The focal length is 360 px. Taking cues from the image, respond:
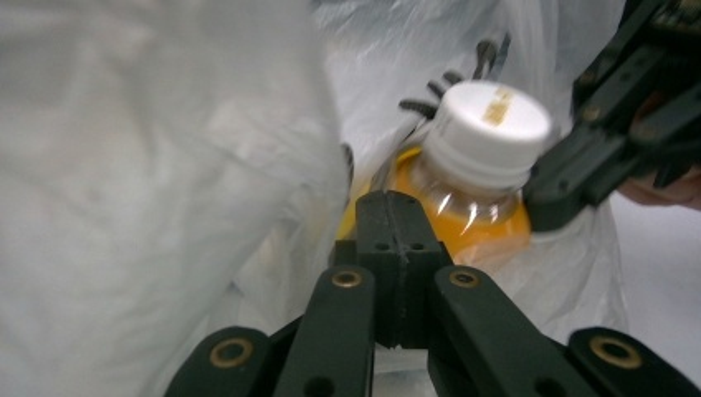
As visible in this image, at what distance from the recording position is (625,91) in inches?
5.22

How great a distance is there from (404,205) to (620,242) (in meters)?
0.31

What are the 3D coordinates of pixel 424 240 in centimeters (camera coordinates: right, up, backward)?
(1.6, -0.9, -8.1)

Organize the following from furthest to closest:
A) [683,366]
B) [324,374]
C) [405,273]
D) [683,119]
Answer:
[683,366]
[683,119]
[405,273]
[324,374]

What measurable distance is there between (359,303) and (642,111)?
15.1 cm

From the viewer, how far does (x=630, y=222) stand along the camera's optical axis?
33.1 cm

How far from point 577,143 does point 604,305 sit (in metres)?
0.18

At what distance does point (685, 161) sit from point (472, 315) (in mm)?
123

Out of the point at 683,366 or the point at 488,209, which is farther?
the point at 683,366

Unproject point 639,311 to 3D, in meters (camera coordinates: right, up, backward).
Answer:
(0.210, -0.082, -0.259)

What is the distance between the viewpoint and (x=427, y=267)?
7.7cm

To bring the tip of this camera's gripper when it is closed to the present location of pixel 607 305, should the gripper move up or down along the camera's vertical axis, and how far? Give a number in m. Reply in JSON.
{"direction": "down", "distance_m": 0.066}

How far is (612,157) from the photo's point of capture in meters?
0.12

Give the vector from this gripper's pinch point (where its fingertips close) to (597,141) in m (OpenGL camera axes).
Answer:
(0.077, 0.028, -0.011)

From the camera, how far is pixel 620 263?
0.29 meters

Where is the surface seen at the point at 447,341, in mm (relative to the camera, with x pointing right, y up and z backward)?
(19, -29, -72)

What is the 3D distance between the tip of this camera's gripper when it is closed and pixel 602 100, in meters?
0.10

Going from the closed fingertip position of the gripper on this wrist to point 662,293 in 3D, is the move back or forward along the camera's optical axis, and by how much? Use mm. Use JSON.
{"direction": "forward", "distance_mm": 161}

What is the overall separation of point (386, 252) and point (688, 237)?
0.39 m

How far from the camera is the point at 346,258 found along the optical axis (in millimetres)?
87

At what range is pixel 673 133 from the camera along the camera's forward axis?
12.0 centimetres

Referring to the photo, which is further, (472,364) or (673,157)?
(673,157)

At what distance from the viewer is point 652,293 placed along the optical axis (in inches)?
10.75

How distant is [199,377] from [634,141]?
0.14 meters

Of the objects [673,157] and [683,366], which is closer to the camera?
[673,157]

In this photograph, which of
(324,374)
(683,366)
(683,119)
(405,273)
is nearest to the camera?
(324,374)

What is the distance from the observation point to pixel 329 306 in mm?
64
